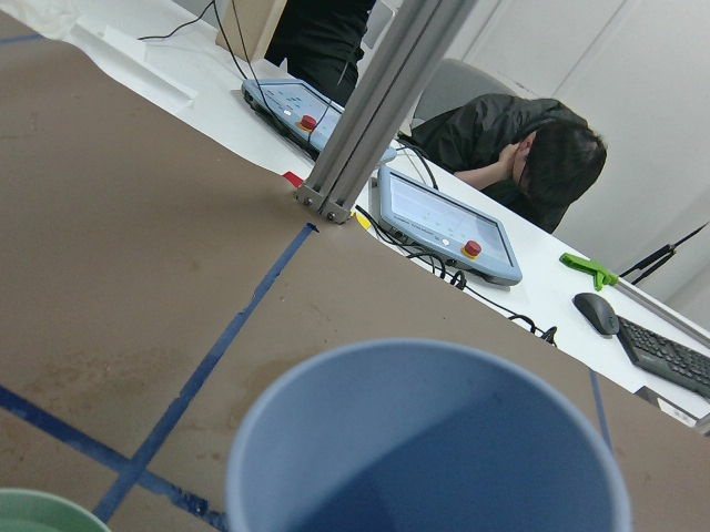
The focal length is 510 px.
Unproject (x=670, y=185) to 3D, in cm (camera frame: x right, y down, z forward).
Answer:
(145.5, -36.5, 237.0)

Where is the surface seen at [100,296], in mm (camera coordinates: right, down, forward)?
(-190, 24, 381)

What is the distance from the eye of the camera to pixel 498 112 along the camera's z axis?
1.449 m

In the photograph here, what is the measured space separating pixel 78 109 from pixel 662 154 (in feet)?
8.078

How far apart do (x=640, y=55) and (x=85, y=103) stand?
2.289 metres

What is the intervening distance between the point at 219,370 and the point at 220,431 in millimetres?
51

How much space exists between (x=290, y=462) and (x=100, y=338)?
0.752 feet

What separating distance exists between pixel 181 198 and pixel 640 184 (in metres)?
2.429

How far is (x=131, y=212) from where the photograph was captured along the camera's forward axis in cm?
46.5

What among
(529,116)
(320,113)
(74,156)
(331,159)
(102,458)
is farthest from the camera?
(529,116)

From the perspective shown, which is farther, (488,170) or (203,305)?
(488,170)

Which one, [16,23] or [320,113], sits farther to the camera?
[320,113]

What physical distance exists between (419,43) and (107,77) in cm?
38.7

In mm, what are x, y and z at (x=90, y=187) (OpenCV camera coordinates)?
(-241, -69, 465)

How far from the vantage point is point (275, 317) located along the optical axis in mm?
454

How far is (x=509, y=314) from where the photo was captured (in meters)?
0.882

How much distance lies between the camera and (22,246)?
38.0 centimetres

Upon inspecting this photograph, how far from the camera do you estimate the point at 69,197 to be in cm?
44.2

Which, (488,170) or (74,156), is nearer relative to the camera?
(74,156)

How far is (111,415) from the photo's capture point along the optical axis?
0.318 m

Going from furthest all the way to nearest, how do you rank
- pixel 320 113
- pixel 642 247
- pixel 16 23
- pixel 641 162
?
pixel 642 247 > pixel 641 162 > pixel 320 113 > pixel 16 23

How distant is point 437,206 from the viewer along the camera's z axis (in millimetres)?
1016

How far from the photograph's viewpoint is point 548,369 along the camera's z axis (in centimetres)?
61.2
